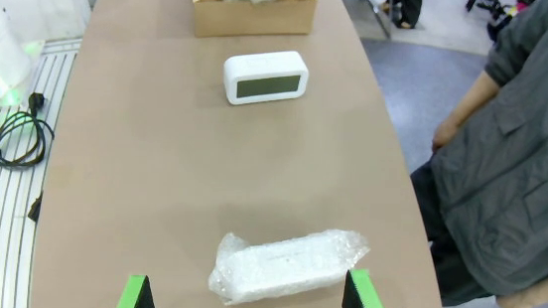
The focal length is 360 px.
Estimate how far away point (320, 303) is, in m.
0.46
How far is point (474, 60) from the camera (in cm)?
216.2
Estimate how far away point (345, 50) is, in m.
0.70
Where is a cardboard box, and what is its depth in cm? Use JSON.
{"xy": [287, 15], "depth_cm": 66.7}
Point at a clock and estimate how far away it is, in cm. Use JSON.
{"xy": [267, 77], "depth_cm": 56.6}
